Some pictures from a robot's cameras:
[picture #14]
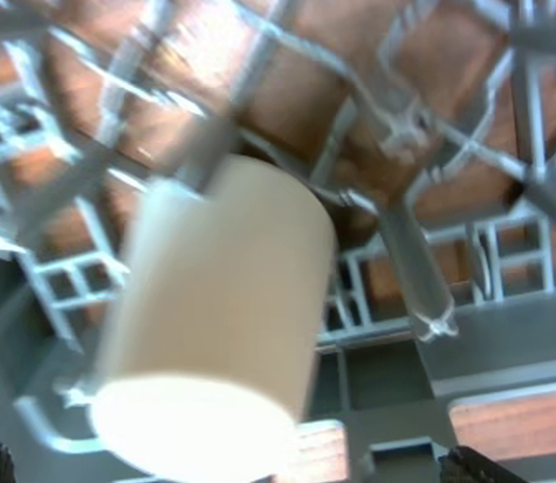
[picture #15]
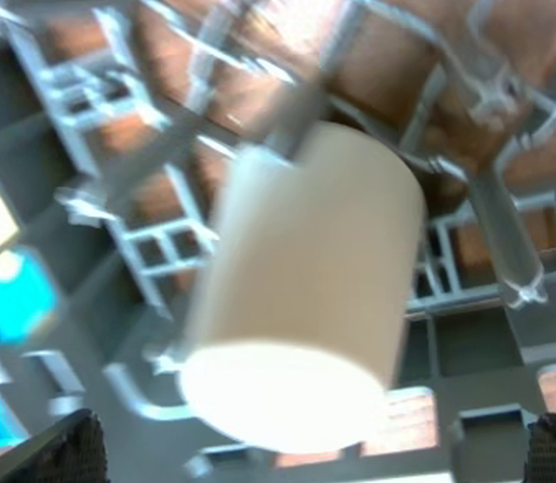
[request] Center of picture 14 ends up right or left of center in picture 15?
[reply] right
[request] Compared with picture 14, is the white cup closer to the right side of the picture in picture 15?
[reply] yes
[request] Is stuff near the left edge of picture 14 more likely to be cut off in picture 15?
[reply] no
